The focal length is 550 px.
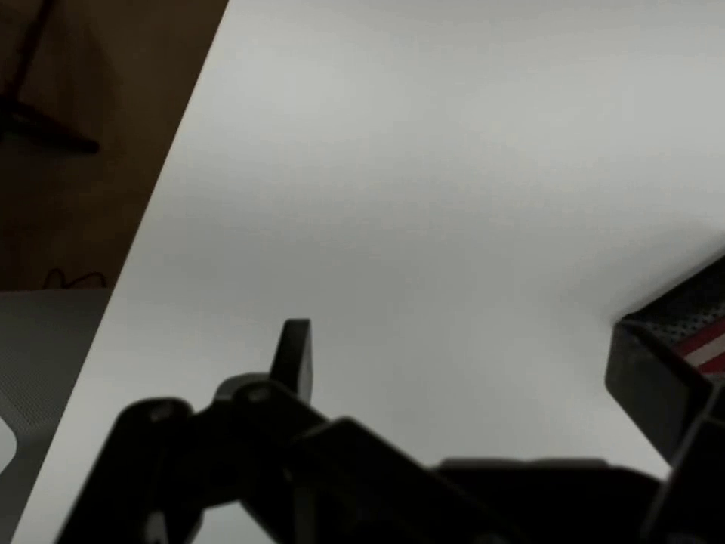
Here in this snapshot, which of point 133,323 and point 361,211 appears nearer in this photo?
point 361,211

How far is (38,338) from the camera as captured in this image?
1024 millimetres

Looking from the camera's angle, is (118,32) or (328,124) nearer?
(328,124)

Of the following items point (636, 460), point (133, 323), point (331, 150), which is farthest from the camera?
point (133, 323)

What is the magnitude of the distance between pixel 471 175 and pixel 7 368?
0.863 metres

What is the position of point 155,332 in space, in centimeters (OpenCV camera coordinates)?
(-18.7, 5.5, 50.2)

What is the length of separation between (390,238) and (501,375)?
5.33 inches

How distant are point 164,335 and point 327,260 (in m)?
0.170

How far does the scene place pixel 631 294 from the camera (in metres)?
0.395

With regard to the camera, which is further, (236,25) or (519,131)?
(236,25)

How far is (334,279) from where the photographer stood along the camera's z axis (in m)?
0.455

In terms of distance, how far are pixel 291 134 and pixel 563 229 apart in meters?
0.230

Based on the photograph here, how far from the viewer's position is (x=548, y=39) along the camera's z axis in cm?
40.8

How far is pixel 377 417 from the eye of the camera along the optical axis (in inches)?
17.52

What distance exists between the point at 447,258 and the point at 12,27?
1.543 meters

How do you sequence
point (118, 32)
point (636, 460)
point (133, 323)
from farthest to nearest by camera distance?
point (118, 32)
point (133, 323)
point (636, 460)

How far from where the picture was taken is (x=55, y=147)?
1.413m

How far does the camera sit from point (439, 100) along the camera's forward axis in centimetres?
43.0

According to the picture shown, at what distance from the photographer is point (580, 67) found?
0.402m

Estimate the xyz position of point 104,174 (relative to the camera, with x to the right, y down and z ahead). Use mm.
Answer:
(-638, -242, 1371)

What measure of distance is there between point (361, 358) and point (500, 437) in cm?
12.2

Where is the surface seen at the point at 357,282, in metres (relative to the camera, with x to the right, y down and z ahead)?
(-0.004, 0.009, 0.449)

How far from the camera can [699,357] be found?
362 mm
